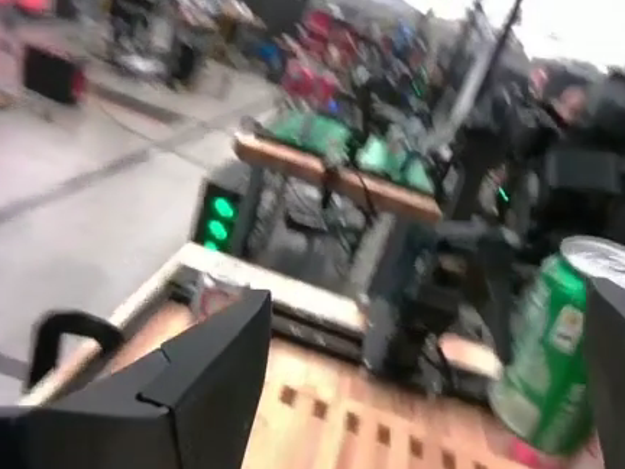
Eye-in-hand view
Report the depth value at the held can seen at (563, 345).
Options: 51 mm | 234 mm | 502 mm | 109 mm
234 mm
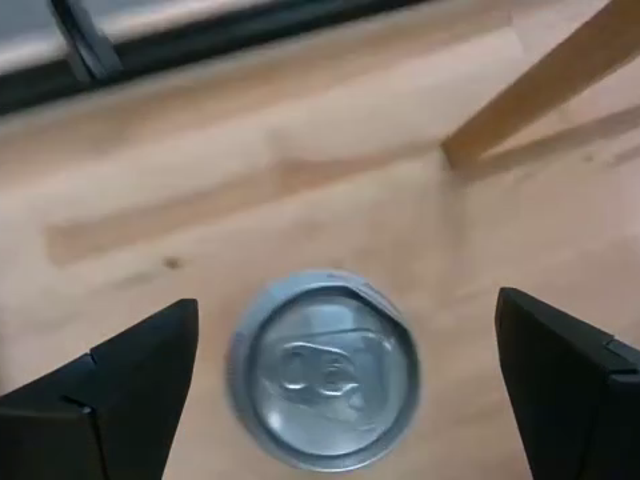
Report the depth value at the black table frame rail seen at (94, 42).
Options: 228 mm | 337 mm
228 mm
